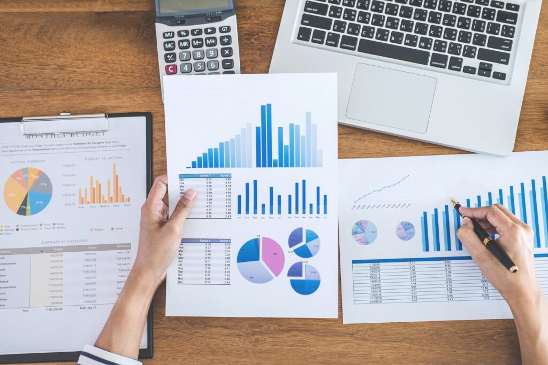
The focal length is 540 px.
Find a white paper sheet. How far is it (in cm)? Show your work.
Pixel: (244, 223)
Opposite edges: (249, 75), (259, 315)
Apparent size = sqrt((259 - 249)^2 + (315 - 75)^2) = 240 px
True size: about 30.4 cm
Depth = focal length * true size / apparent size = 540 * 30.4 / 240 = 68.4 cm
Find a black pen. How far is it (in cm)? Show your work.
Pixel: (489, 242)
Opposite edges: (451, 198), (516, 272)
Apparent size = sqrt((516 - 451)^2 + (272 - 198)^2) = 98 px
True size: about 11.9 cm
Depth = focal length * true size / apparent size = 540 * 11.9 / 98 = 65.6 cm
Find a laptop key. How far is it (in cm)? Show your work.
Pixel: (393, 51)
Opposite edges: (359, 45), (429, 57)
Apparent size = sqrt((429 - 359)^2 + (57 - 45)^2) = 71 px
True size: about 9.1 cm
Depth = focal length * true size / apparent size = 540 * 9.1 / 71 = 69.2 cm
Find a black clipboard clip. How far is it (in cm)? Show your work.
Pixel: (65, 123)
Opposite edges: (21, 126), (107, 121)
Apparent size = sqrt((107 - 21)^2 + (126 - 121)^2) = 86 px
True size: about 11.3 cm
Depth = focal length * true size / apparent size = 540 * 11.3 / 86 = 71.0 cm
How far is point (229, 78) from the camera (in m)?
0.684
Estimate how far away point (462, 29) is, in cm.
68.5
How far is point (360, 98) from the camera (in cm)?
68.7
